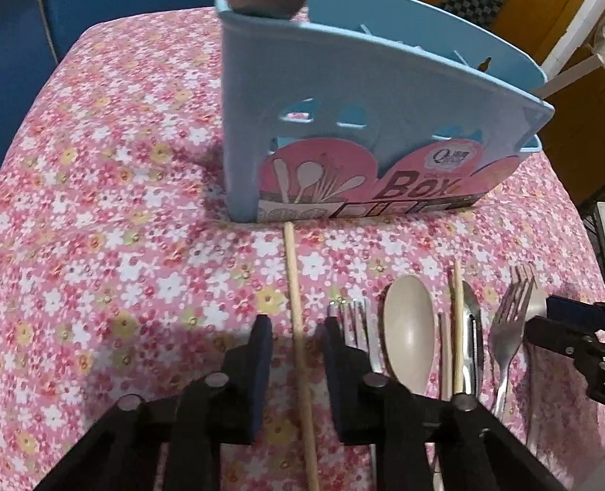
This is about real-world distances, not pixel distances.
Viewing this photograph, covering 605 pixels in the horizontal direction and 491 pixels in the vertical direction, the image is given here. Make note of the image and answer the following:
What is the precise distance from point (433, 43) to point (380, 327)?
15.5 centimetres

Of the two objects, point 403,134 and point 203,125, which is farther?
point 203,125

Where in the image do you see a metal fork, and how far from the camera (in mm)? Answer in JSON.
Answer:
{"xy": [357, 319], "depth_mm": 135}

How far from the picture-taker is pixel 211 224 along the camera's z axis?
0.477 ft

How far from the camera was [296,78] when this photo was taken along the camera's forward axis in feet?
0.25

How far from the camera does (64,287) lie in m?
0.11

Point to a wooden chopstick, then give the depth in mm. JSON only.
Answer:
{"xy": [301, 353], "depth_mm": 124}

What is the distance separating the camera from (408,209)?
17.2 centimetres

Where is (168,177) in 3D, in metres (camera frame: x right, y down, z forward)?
(-0.077, -0.040, 0.154)

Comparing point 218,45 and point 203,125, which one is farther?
point 218,45

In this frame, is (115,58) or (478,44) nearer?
(478,44)

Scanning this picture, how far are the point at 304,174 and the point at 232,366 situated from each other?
3.12 inches

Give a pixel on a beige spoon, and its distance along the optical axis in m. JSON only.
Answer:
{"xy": [408, 328], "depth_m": 0.130}

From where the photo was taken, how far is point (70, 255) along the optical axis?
12.1 cm

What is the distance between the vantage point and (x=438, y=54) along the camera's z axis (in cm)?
12.7

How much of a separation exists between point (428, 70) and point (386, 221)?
4.11 inches

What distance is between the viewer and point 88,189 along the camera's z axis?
0.14 m

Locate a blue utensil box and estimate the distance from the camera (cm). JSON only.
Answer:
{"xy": [377, 134], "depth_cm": 10.1}

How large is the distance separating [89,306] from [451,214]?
22.4cm

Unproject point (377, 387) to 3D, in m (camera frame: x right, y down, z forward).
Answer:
(0.021, 0.040, 0.073)

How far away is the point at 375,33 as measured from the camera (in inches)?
4.48
